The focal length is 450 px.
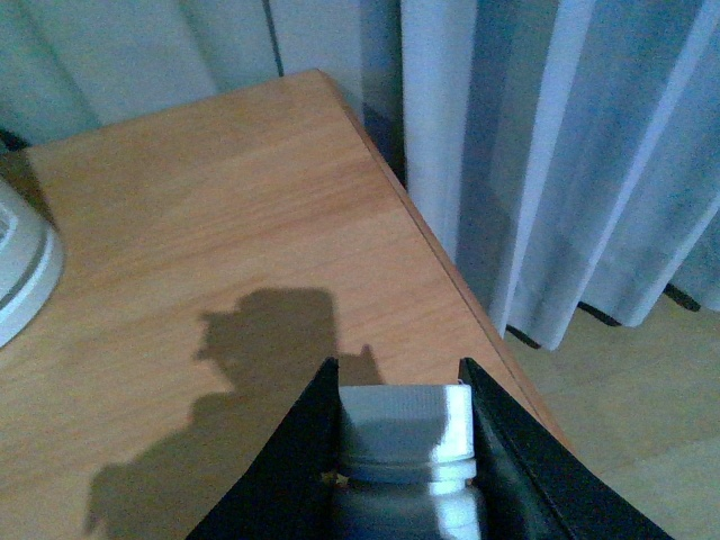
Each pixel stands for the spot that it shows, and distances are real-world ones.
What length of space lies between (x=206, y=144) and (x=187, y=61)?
7.1 cm

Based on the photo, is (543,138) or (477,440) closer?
(477,440)

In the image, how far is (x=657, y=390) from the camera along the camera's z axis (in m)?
0.709

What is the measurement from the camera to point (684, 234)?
571 millimetres

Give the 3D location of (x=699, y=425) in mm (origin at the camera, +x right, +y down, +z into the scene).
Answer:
(509, 226, 667)

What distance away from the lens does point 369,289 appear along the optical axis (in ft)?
0.817

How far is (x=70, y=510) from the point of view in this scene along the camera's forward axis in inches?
7.34

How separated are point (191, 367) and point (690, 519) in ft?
2.284

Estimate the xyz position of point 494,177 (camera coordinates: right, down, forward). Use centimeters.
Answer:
(13.5, -9.9, 45.0)

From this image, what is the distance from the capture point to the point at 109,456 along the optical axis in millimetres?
200

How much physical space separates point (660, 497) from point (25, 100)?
2.791ft

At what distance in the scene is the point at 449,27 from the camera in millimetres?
324

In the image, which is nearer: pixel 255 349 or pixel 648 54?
pixel 255 349

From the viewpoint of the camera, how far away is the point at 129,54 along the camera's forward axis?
13.33 inches

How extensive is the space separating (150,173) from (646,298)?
695 mm

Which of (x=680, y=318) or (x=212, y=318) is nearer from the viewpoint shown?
(x=212, y=318)

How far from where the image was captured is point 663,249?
604mm
